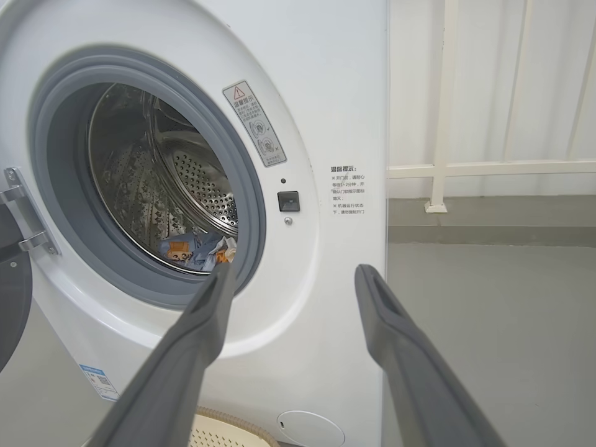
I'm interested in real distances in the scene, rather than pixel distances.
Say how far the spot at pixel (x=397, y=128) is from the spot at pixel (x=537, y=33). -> 42.8cm
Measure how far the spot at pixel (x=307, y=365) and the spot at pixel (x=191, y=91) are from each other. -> 34.0cm
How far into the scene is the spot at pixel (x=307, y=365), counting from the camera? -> 38.4cm
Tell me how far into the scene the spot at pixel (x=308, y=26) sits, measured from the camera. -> 22.2cm
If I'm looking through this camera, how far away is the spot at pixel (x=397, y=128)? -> 99.5cm
